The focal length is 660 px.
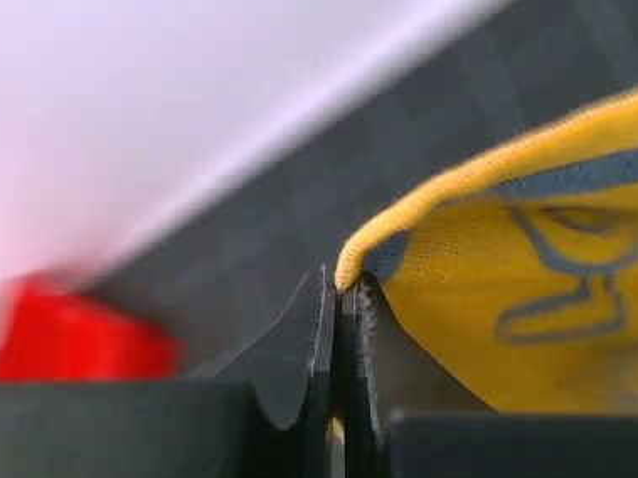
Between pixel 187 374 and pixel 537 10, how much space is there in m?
0.525

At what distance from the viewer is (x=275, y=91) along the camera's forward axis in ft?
2.200

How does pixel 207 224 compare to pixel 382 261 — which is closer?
pixel 382 261

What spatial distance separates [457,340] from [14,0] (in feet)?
1.629

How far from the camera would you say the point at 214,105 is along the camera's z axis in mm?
672

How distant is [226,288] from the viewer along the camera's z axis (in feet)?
2.438

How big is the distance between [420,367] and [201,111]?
0.624m

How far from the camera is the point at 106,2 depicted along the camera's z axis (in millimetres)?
534

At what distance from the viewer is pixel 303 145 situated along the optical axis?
0.711 metres

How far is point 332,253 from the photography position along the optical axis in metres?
0.651

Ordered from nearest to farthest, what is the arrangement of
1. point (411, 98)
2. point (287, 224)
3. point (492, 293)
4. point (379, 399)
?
point (379, 399) < point (492, 293) < point (411, 98) < point (287, 224)

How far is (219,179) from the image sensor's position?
779 millimetres

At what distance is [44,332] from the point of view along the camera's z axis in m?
0.893

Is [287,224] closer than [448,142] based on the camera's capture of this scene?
No

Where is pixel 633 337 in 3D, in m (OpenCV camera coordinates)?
(0.089, 0.028, 0.182)

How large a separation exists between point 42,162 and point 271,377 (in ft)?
2.256

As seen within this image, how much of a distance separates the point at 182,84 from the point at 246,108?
0.248 ft

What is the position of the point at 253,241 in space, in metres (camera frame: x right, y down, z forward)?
(-0.071, 0.002, 0.730)

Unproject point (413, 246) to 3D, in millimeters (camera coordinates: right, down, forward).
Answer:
(21, 2, 143)

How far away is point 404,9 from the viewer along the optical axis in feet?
1.970

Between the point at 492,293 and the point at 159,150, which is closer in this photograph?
the point at 492,293

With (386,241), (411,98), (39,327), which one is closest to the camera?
(386,241)

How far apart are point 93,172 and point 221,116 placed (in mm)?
162
